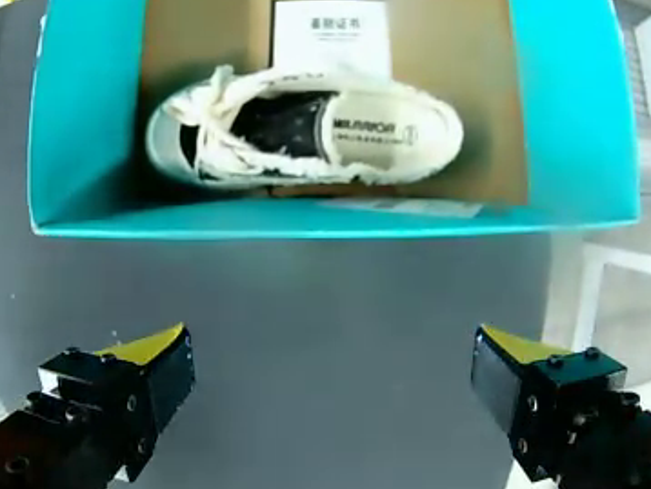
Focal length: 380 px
From the camera's viewpoint, the closer of pixel column 593, row 80 and the white printed card at column 331, row 42 is pixel column 593, row 80.
The white printed card at column 331, row 42 and the teal box at column 64, row 79 are 23.9 cm apart.
The depth of pixel column 62, row 199 is 22.8 cm.
The teal box at column 64, row 79 is at a depth of 21.4 cm.
The z-distance from the camera to pixel column 22, row 80 is 33.4 cm.
Measured from the camera, pixel column 250, row 313 is 36.2 cm away.
The camera is separated from pixel column 426, row 255 by 35.1 cm.
